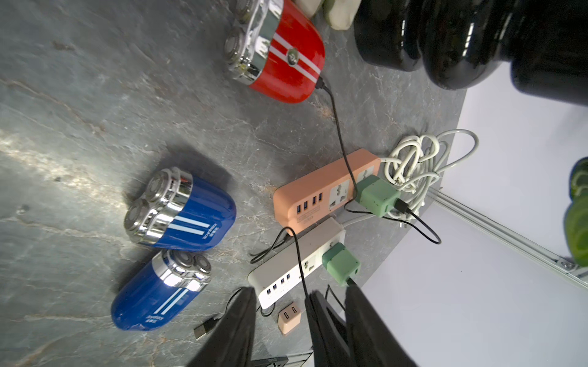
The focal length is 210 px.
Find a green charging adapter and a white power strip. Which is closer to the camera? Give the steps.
Green charging adapter: at (341, 264), depth: about 30.7 cm
White power strip: at (274, 278), depth: about 27.3 cm
Depths: 27.3 < 30.7
Answer: white power strip
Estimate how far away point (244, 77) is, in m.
0.131
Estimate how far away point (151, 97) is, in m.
0.130
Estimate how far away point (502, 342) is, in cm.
59.4
